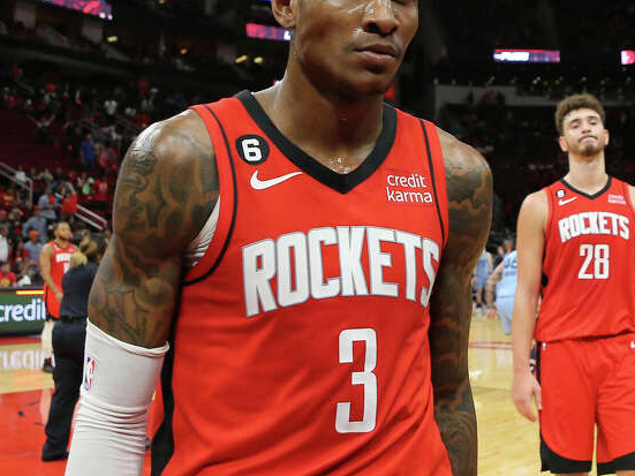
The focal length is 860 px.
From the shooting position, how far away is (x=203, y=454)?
1601 millimetres

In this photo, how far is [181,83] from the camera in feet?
115

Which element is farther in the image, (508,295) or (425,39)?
(425,39)

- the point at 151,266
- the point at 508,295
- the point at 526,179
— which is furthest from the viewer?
the point at 526,179

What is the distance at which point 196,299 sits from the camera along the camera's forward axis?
1635 millimetres

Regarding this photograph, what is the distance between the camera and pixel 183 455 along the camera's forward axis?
164 centimetres

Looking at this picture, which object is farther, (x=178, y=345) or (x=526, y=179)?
(x=526, y=179)

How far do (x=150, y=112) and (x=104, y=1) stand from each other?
466cm

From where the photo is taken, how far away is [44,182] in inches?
862

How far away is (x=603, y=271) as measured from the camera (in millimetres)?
4333

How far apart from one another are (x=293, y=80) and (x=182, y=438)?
2.43 ft

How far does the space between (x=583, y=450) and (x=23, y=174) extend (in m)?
19.3

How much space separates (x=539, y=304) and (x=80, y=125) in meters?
24.4

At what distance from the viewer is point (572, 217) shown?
14.4 ft

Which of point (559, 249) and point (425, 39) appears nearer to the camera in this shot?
point (559, 249)

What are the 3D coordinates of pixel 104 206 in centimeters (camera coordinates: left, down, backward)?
(564, -82, -2251)

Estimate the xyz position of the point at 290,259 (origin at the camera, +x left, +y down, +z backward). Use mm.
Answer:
(49, 40, -1593)

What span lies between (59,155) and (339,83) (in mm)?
25143

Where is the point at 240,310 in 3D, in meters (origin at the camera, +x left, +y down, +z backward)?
(0.14, 0.13, -1.60)

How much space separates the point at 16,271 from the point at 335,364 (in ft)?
49.9

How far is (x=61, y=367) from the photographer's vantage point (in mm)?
6493

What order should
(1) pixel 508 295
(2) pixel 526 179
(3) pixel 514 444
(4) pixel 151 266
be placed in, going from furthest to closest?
(2) pixel 526 179
(1) pixel 508 295
(3) pixel 514 444
(4) pixel 151 266

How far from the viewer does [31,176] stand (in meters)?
21.8
